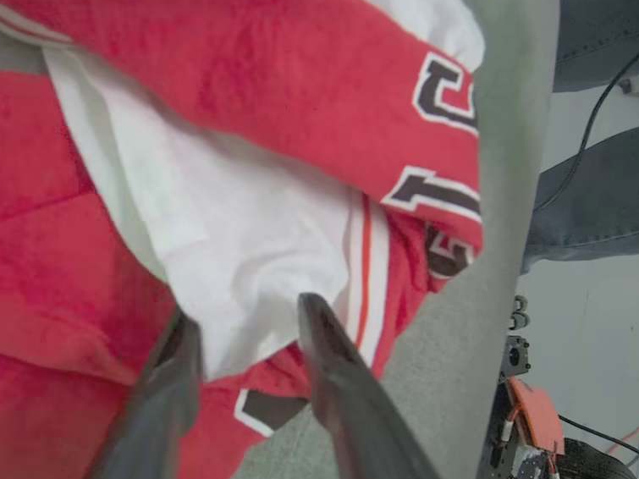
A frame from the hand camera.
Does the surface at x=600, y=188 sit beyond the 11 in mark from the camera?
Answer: Yes.
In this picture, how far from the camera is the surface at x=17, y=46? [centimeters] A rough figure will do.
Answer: 10 cm.
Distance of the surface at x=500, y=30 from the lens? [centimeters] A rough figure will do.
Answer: 27 cm.
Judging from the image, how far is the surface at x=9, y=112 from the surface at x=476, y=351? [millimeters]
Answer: 228 mm.
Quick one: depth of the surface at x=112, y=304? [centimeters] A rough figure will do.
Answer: 9 cm.
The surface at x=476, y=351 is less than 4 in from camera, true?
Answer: No.
